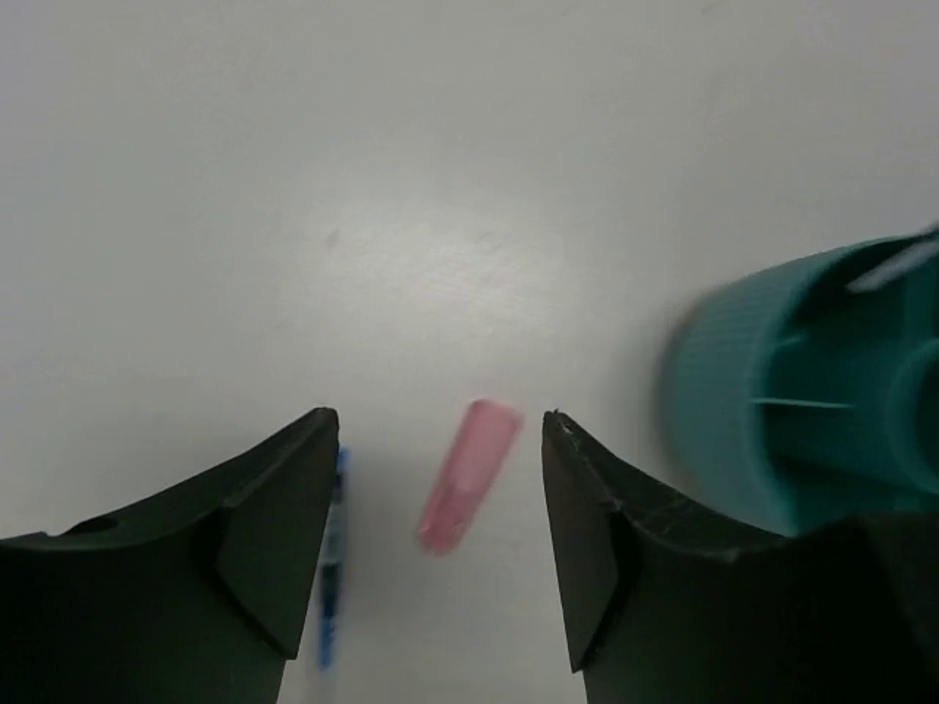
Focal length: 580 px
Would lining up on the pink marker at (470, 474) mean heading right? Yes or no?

yes

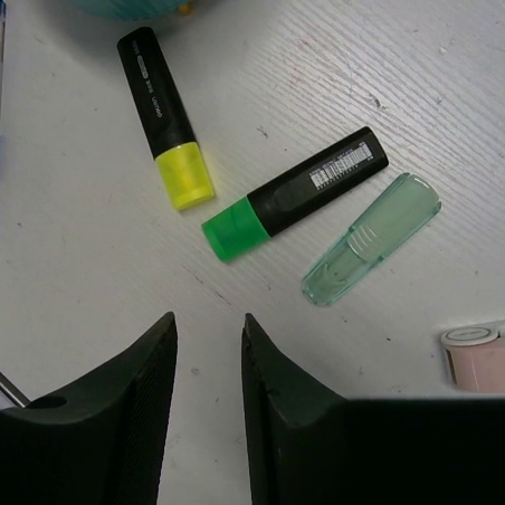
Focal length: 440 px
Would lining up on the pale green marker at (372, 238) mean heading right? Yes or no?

yes

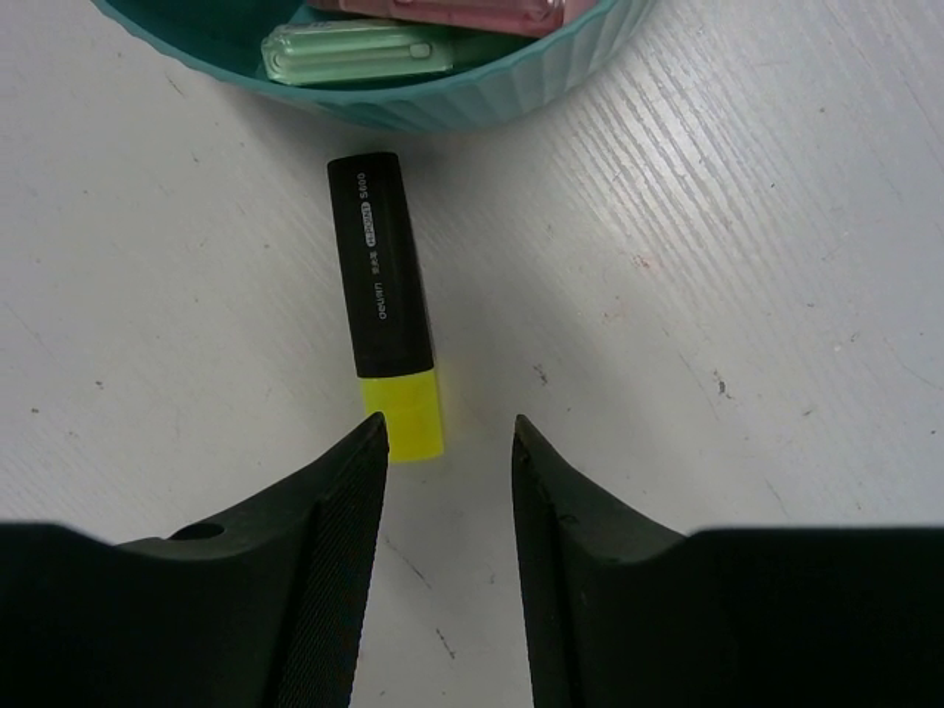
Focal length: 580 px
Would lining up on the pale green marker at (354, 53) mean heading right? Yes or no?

no

